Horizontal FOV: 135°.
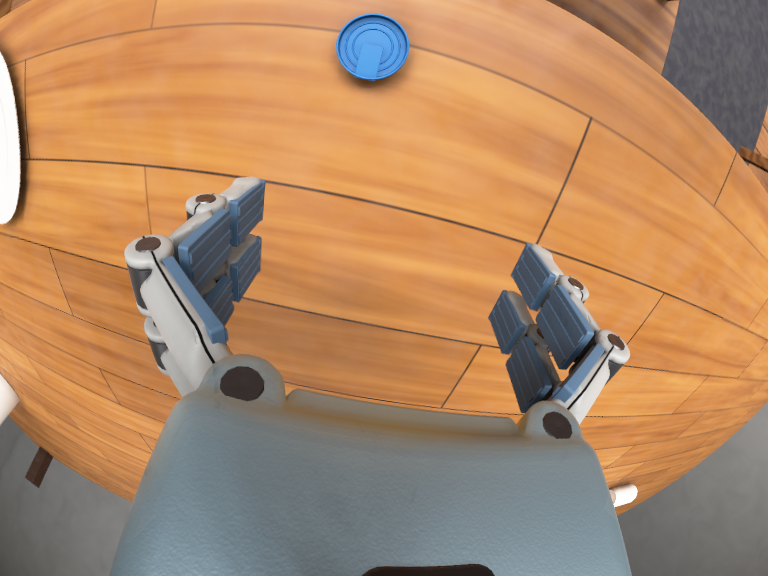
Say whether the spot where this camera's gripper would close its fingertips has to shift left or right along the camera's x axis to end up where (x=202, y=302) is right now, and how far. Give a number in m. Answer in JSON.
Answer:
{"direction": "left", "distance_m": 0.042}

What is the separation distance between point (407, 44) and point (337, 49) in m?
0.044

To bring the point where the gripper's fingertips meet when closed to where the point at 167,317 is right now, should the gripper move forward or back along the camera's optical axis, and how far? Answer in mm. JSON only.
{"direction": "back", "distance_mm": 86}

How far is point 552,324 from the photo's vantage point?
0.112 metres

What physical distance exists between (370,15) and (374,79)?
0.044 metres

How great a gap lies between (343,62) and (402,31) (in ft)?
0.139

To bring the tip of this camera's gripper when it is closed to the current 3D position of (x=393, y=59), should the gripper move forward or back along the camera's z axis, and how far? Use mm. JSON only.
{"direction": "forward", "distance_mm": 23}

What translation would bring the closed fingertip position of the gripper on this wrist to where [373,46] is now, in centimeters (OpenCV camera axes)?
(-0.9, -13.5, 1.6)

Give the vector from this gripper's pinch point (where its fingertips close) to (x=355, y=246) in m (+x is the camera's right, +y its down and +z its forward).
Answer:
(-0.026, -0.018, 0.114)

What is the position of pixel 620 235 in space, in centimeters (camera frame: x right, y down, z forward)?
(22.0, -4.9, 24.5)

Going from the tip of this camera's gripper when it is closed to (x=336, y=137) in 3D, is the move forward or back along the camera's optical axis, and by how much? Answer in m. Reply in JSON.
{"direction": "forward", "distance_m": 0.062}

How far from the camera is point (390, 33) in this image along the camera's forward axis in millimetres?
160

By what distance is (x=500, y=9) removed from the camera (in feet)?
0.494

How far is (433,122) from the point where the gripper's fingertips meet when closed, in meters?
0.117

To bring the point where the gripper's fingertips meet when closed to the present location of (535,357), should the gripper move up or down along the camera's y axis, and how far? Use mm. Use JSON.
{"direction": "down", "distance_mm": 43}

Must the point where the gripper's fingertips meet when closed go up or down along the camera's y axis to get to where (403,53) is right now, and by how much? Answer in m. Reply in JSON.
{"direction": "up", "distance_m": 0.132}

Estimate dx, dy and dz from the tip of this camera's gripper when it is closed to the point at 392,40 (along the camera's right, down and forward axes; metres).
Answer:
(0.003, -0.139, 0.015)

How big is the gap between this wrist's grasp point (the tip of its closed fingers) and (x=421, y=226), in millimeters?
110

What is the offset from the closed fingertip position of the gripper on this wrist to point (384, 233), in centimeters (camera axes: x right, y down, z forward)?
(-0.2, -2.8, 10.6)

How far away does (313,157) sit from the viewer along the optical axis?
219 millimetres
